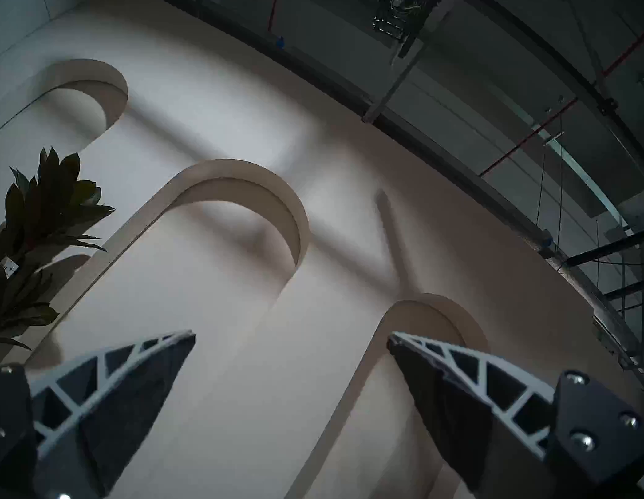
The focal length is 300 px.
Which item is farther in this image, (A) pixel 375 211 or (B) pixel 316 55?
(B) pixel 316 55

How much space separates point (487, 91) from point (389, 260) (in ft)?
10.43

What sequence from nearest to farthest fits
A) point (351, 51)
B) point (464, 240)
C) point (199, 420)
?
point (199, 420), point (464, 240), point (351, 51)

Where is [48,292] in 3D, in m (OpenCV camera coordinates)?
(-1.158, 0.183, 1.053)

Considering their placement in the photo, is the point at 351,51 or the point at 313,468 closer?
the point at 313,468

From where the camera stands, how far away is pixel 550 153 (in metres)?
3.51

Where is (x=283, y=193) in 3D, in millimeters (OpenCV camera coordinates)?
(-217, -323, 1717)

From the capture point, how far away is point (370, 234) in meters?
1.69

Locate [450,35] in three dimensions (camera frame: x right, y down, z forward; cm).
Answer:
(151.5, -245.9, 317.5)

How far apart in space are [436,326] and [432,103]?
3061 millimetres

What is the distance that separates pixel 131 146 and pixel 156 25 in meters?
1.13

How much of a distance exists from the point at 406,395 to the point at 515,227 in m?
1.48

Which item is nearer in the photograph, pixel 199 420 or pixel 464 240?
pixel 199 420

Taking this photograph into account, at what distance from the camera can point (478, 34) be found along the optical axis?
3032 millimetres

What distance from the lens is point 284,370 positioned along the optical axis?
1281 mm

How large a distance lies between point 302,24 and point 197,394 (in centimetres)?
417.9

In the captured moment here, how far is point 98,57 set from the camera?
154.5cm

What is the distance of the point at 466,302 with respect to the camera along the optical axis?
5.684 ft

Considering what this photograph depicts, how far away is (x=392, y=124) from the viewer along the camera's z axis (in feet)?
6.66

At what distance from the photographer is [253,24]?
1.95m

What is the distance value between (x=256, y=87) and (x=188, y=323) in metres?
1.50

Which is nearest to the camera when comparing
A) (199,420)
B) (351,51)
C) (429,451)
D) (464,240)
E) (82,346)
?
(199,420)

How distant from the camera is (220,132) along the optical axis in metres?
1.62
